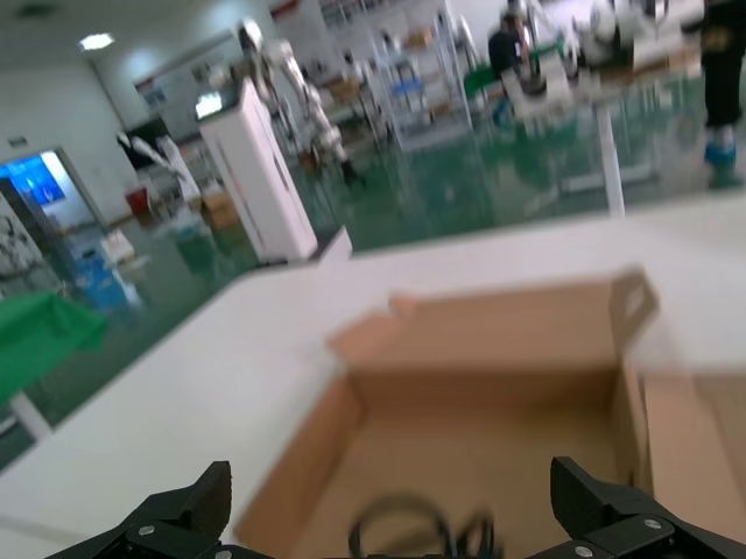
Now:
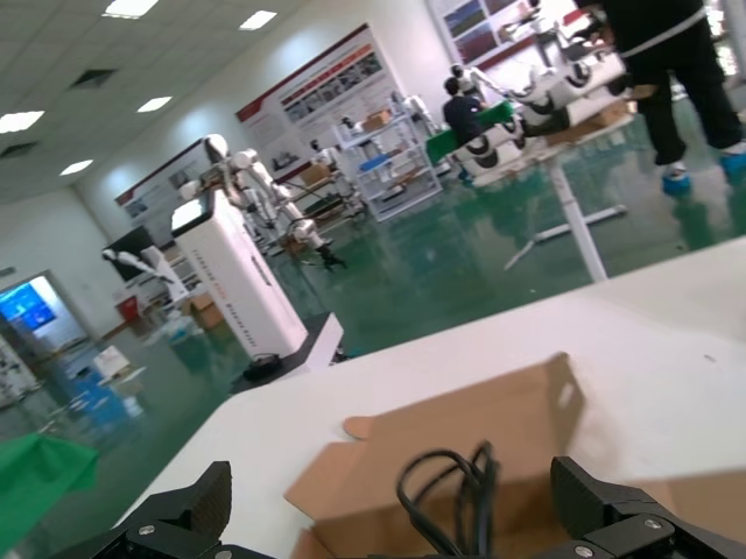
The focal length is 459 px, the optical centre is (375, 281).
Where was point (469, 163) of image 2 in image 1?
[514, 94]
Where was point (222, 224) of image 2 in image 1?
[249, 117]
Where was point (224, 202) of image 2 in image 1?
[253, 96]
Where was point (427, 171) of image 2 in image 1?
[460, 106]
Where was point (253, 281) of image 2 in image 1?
[272, 181]
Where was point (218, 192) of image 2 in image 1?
[248, 85]
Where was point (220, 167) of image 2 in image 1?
[253, 59]
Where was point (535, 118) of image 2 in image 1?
[596, 51]
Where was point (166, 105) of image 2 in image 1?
out of view
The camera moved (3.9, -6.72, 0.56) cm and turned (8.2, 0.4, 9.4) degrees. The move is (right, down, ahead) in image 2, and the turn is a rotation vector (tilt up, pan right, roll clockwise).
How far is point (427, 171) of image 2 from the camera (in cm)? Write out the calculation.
Same point in image 1: (460, 106)
Lens distortion: small
Without the rotation = (460, 106) rotated by (-8.2, -0.4, -9.4) degrees = (430, 167)
Disparity in y = 167 − 171 = -4 px, too small to triangulate
Estimated depth ≈ 614.8 cm
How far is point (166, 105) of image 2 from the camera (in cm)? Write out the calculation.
Same point in image 1: out of view, so can't triangulate
Estimated depth ≈ 766.6 cm
